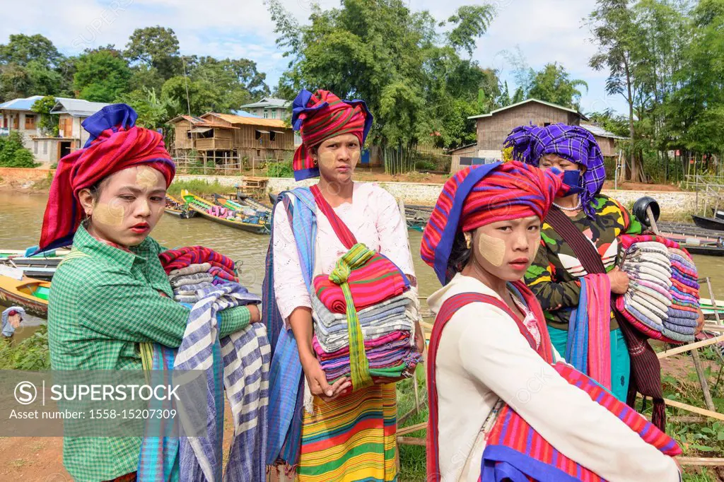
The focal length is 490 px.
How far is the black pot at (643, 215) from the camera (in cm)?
250.8
